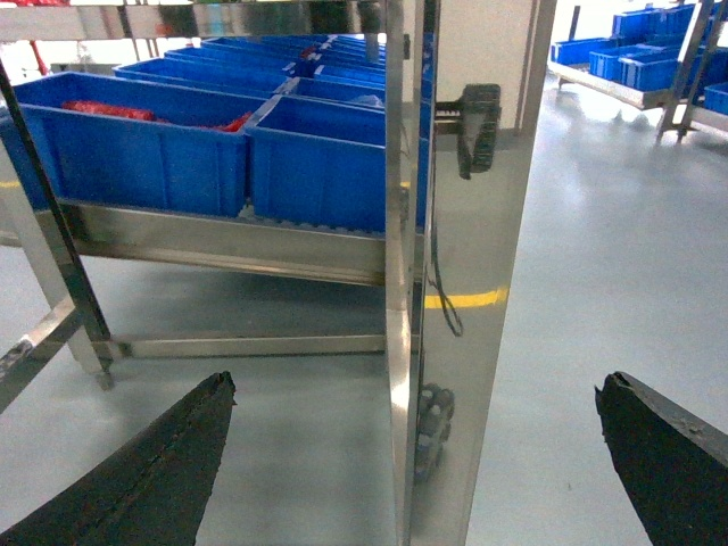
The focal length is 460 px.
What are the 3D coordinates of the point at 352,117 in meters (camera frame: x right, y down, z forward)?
(-0.049, -0.409, 1.122)

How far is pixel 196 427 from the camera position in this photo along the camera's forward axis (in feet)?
0.28

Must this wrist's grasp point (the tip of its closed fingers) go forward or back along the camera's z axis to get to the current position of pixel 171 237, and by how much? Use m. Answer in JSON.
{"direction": "forward", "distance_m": 0.752}

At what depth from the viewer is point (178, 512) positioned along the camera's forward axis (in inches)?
3.19

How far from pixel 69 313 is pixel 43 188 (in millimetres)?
212

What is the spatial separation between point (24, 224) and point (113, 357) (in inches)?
12.55

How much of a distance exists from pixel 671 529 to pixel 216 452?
0.09m

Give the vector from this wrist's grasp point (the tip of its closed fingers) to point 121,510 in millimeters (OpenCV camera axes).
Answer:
(-45, 10, -35)

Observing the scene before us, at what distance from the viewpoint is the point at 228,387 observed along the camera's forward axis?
0.332 feet

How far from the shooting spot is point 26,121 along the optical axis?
775mm

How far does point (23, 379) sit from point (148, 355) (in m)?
0.27

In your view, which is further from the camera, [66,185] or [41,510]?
[66,185]

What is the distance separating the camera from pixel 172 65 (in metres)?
1.42

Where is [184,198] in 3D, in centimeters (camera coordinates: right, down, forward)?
(-35.6, -16.4, 87.0)

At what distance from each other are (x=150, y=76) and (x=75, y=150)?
0.54 metres

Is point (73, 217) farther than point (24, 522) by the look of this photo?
Yes

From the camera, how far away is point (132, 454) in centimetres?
7.6

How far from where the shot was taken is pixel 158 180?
848mm

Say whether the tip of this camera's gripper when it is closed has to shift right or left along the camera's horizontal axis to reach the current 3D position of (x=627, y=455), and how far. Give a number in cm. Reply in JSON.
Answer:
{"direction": "right", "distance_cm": 4.1}

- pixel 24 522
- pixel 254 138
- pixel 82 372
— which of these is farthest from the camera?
pixel 82 372

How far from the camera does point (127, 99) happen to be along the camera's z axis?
1065 mm

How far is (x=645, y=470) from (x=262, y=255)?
843 millimetres

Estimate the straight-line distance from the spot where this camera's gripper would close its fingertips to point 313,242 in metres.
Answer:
0.79

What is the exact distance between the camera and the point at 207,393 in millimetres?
92

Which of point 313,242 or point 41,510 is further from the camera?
point 313,242

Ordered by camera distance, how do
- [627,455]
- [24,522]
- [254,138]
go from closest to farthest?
[24,522] → [627,455] → [254,138]

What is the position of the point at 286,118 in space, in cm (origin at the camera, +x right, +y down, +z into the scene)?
(-20.4, -39.4, 108.5)
